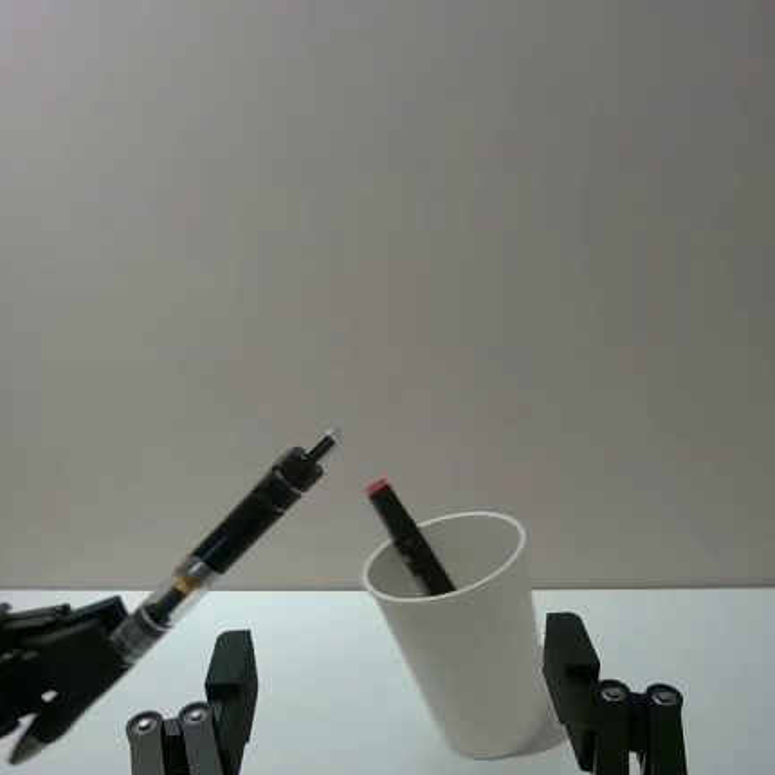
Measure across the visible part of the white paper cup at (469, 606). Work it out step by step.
Real size: about 13.0 cm
Endpoints: (426, 523), (536, 734)
Apparent size = sqrt((536 - 426)^2 + (734 - 523)^2) = 238 px
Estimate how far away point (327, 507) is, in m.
0.59
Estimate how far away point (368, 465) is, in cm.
55.2
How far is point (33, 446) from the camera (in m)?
0.72
